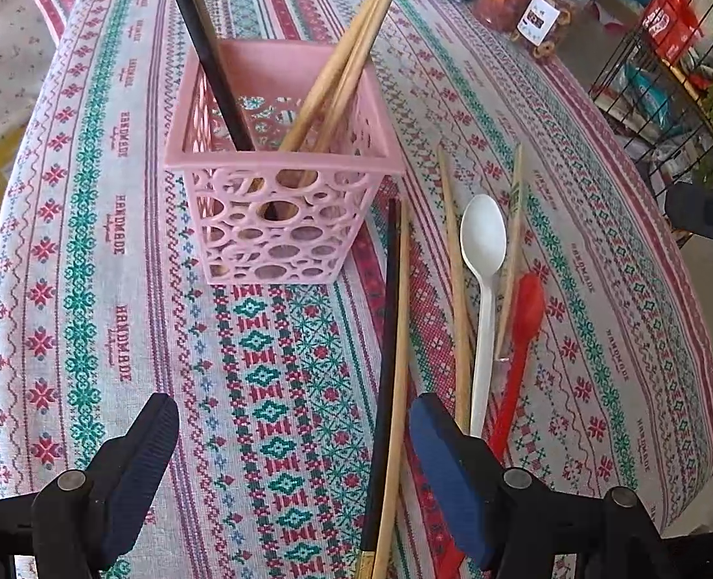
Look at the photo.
Q: Depth to the point at (17,22), please.
A: 11.7 inches
Q: The point at (17,22) to the point at (440,446), how far?
A: 25.7 inches
Q: Give me the depth of the point at (553,326).
A: 9.5 inches
Q: Camera-wise, the point at (98,317) or the point at (483,215), which is closer?
A: the point at (98,317)
Q: the point at (45,295) further from lens than the point at (440,446)
Yes or no?
A: yes
Q: Depth to the point at (116,538), please.
A: 2.2 inches
Q: The point at (553,326) is how far from the point at (483,215)?
A: 3.4 inches
Q: How much is the distance from the point at (98,317) to the point at (45,295)?
A: 1.5 inches
